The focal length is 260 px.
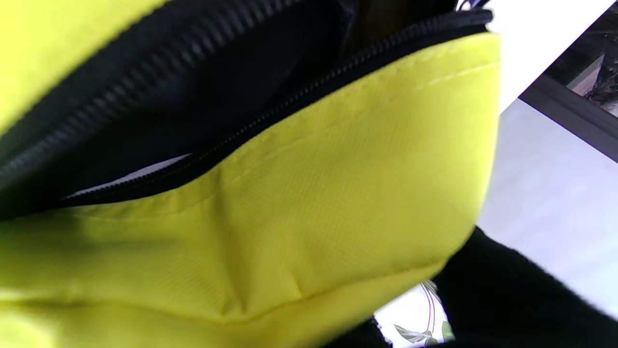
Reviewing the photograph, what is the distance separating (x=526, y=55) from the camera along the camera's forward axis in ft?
1.212

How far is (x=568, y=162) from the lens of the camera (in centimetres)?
69.3

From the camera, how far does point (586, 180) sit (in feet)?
2.193

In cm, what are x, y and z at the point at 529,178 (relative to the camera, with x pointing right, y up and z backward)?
(66.3, -1.5, -74.6)

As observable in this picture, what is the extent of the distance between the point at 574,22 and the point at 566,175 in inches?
19.97

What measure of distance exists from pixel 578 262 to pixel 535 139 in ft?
1.111

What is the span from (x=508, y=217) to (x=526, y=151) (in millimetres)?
199

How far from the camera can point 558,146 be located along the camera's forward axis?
70.6 centimetres

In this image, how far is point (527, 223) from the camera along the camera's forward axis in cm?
74.7

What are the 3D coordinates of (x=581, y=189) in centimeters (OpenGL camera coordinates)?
(73.8, -4.2, -67.5)

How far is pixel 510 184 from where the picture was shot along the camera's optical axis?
77.5cm

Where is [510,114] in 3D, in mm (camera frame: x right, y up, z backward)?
(631, 176, -777)

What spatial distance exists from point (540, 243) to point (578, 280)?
0.112 m

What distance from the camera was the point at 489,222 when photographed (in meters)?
0.808

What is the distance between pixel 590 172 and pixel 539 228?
185mm

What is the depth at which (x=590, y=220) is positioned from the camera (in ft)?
2.171

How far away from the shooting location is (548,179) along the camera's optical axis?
28.26 inches

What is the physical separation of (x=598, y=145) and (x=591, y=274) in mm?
328
